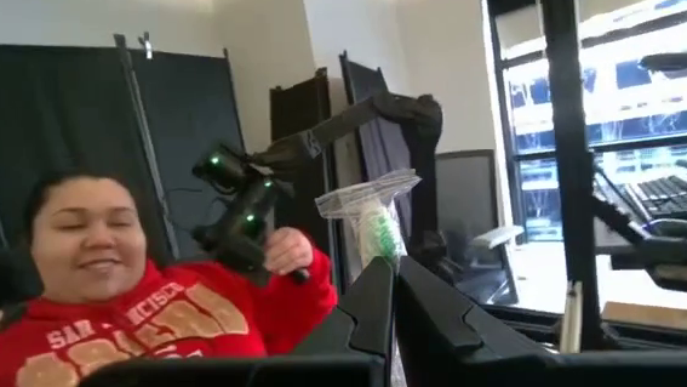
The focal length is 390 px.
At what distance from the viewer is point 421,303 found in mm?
75

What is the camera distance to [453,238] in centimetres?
199.5

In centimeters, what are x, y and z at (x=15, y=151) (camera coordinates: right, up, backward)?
(-123.6, 15.9, -151.8)

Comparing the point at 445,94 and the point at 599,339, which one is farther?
the point at 445,94

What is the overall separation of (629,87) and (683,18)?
47.2cm

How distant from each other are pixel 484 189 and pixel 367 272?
1866 millimetres

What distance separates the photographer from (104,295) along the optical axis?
606mm

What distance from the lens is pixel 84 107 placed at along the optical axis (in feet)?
5.610

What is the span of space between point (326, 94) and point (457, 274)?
2261 mm

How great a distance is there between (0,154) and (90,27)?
43.61 inches

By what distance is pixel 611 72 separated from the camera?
2687mm

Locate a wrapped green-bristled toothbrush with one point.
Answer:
(373, 221)

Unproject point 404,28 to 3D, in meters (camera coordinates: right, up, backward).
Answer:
(0.524, 1.419, -3.386)

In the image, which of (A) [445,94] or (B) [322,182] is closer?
(B) [322,182]

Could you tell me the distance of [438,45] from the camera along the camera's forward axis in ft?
10.837

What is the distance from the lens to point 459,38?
3.214m

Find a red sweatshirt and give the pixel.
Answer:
(146, 330)

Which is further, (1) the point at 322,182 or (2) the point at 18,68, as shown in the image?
(1) the point at 322,182

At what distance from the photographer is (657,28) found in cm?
248.0
